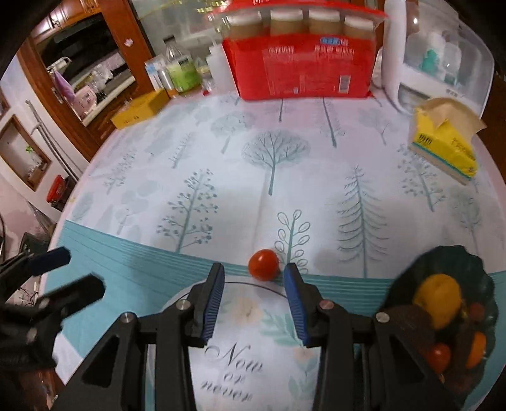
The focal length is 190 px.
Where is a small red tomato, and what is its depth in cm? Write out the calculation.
Pixel: (263, 264)
Opposite edges: (247, 265), (280, 265)
Size in pixels = 280 - 247 = 33 px
Actual size: about 2.9 cm
Depth = focal length * actual size / size in pixels = 190 * 2.9 / 33 = 16.7 cm
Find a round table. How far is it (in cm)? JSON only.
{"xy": [317, 176], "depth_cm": 22.8}
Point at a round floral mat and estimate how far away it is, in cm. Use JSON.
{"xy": [249, 347], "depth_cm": 15.1}
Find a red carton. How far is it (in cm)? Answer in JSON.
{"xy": [300, 63], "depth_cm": 25.1}
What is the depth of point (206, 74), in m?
0.384
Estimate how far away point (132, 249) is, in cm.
22.7
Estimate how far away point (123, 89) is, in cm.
98.7
